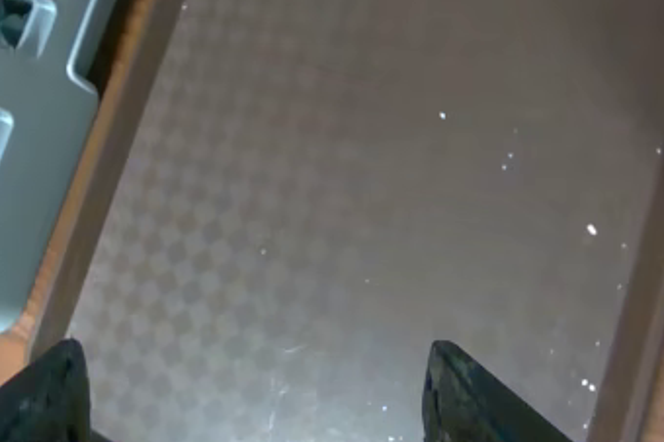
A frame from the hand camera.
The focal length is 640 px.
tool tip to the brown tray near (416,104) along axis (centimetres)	23
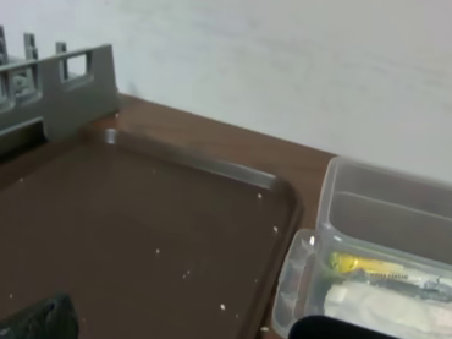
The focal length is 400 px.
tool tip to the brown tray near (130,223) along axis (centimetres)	26
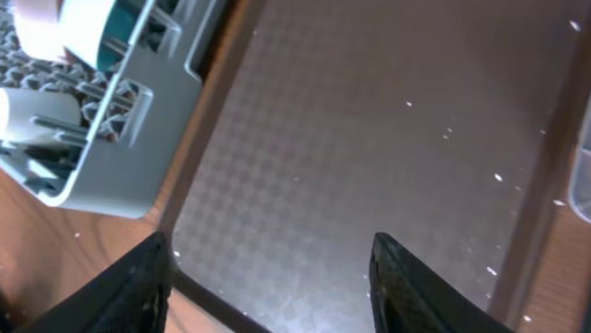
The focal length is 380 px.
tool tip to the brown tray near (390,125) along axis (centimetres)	21
